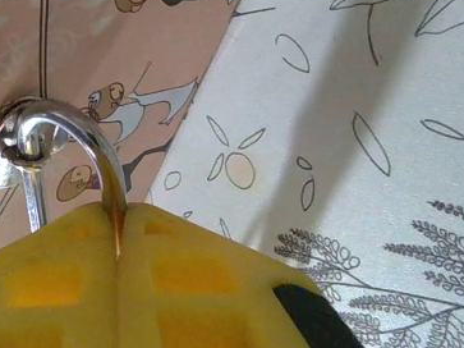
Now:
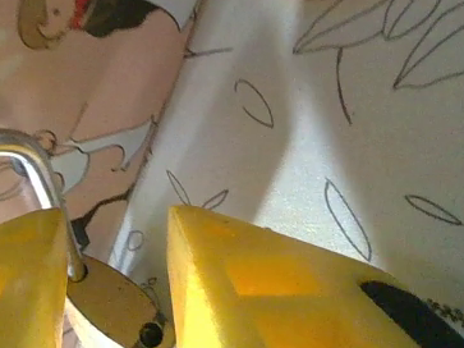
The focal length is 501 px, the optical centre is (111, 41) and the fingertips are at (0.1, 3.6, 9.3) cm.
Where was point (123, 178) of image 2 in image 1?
[165, 131]
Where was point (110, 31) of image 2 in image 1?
[178, 1]
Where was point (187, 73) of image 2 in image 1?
[234, 31]
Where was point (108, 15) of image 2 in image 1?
out of view
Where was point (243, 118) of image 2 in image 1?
[282, 66]
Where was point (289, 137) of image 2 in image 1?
[323, 80]
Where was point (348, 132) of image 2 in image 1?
[375, 72]
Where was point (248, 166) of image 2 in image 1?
[284, 107]
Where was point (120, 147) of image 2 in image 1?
[168, 103]
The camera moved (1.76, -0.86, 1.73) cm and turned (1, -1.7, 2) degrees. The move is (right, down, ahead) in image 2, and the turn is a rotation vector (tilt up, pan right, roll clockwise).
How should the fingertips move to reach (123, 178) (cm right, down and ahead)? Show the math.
Same point in image 1: (165, 131)
Lens distortion: small
Corrected for the turn = (165, 131) rotated by (-1, 1.7, -2) degrees = (184, 138)
Disparity in x = 184 - 123 = 61 px
Pixels from centre = 184 - 111 = 73 px
Depth = (focal length * move right - pixels from centre * move ahead) / disparity = (501 * 1.76 - 73 * 1.73) / 61 = (881.76 - 126.29) / 61 = 755.47 / 61 = 12.4 cm
Right of the camera = (x - centre x) * depth / focal length = (123 - 111) * 12.4 / 501 = 0.3 cm
Down from the camera = (y - centre y) * depth / focal length = (178 - 41) * 12.4 / 501 = 3.4 cm
From the fingertips = (right, down, depth) - fingertips = (0.3, 3.4, 12.4) - (0.1, 3.6, 9.3) = (0.2, -0.2, 3.1) cm
Would the fingertips close on that exact spot? no
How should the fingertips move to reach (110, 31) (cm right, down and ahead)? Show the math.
Same point in image 1: (178, 1)
Lens distortion: small
Corrected for the turn = (178, 1) rotated by (-1, 1.7, -2) degrees = (192, 7)
Disparity in x = 192 - 110 = 82 px
Pixels from centre = 192 - 111 = 81 px
Depth = (focal length * move right - pixels from centre * move ahead) / disparity = (501 * 1.76 - 81 * 1.73) / 82 = (881.76 - 140.13) / 82 = 741.63 / 82 = 9.0 cm
Right of the camera = (x - centre x) * depth / focal length = (110 - 111) * 9.0 / 501 = 0.0 cm
Down from the camera = (y - centre y) * depth / focal length = (31 - 41) * 9.0 / 501 = -0.2 cm
From the fingertips = (right, down, depth) - fingertips = (0.0, -0.2, 9.0) - (0.1, 3.6, 9.3) = (-0.1, -3.8, -0.3) cm
Would the fingertips close on that exact spot? no
